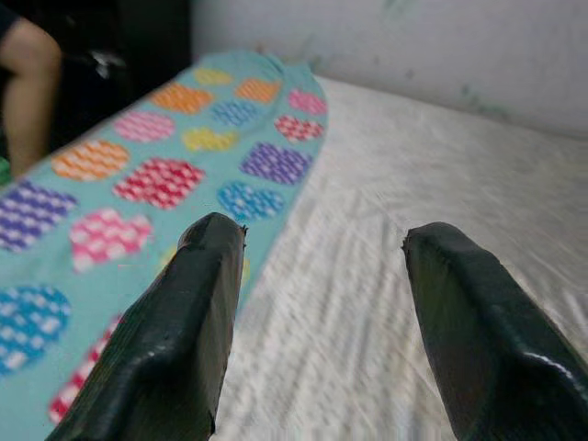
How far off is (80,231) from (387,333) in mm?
504

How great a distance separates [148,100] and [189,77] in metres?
0.18

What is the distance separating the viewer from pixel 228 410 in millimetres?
427

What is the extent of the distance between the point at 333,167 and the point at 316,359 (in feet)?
1.57

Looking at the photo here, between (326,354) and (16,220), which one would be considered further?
(16,220)

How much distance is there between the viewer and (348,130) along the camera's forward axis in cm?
101.4

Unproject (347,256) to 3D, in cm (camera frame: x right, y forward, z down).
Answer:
(9.3, 64.2, 7.0)

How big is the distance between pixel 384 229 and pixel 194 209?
35.6cm

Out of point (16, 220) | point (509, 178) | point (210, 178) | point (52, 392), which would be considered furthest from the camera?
point (509, 178)

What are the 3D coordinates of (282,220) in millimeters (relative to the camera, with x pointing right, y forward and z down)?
(-20, 689, 9)

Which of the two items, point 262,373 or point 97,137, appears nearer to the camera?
point 262,373

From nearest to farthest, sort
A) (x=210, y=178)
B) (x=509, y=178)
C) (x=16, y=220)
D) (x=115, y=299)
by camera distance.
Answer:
(x=115, y=299) < (x=16, y=220) < (x=210, y=178) < (x=509, y=178)

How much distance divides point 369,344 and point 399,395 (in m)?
0.07

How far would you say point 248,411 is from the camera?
429 mm

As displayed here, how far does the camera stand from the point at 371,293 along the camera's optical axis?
58.6cm

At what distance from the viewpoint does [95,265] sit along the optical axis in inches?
22.00

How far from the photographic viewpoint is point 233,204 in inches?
27.76

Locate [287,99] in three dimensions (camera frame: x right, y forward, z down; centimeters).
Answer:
(-1.8, 108.1, -33.6)

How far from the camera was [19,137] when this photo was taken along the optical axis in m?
1.00

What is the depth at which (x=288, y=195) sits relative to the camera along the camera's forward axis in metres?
0.75

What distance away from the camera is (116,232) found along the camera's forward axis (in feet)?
2.01

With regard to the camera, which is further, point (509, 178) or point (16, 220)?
point (509, 178)

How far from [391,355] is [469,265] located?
482 millimetres
